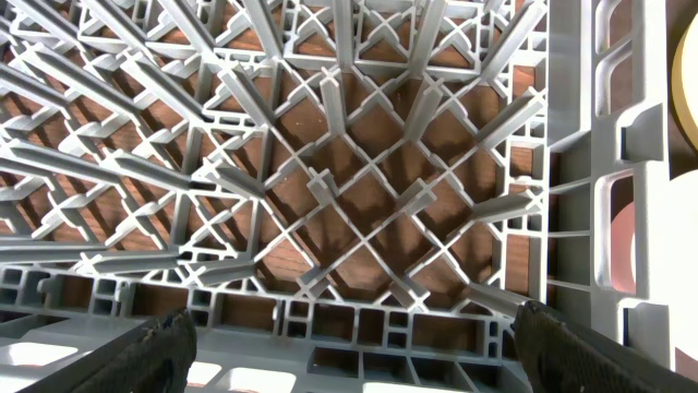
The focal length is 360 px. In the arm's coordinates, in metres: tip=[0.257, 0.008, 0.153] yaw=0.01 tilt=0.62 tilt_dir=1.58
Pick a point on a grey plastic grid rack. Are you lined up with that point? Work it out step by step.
Grey plastic grid rack: at (76, 43)
Spot straight below the gripper: (349, 282)
Offset right in the picture ≈ -0.215 m
Offset up in the picture ≈ 0.180 m
Picture right, in the arm's axes = (cos(yaw), sin(yaw)) = (cos(0.01), sin(0.01)) = (1.000, 0.010)
Picture up, in the arm's axes = (-sin(yaw), cos(yaw)) = (-0.010, 1.000)
Move = offset right · picture right + offset up · picture up = -0.215 · (1.000, 0.010) + 0.180 · (-0.010, 1.000) = (-0.217, 0.178) m
Target = tip + move = (0.257, 0.008) + (-0.217, 0.178) = (0.040, 0.186) m
Distance to move = √((-0.217)² + 0.178²) = 0.281 m
Lined up (within 0.02 m)? 0.281 ≥ 0.02, so no
